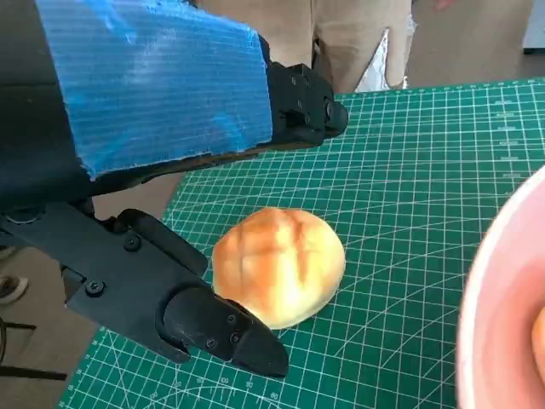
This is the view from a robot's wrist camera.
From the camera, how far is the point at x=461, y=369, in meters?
0.081 m

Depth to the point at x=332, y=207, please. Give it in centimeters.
24.0 cm

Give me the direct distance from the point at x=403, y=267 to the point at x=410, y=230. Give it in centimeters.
2.6 cm

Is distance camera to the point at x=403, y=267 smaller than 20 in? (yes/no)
yes

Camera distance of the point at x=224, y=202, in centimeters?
27.7 cm

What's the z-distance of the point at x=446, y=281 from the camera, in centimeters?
18.4 cm

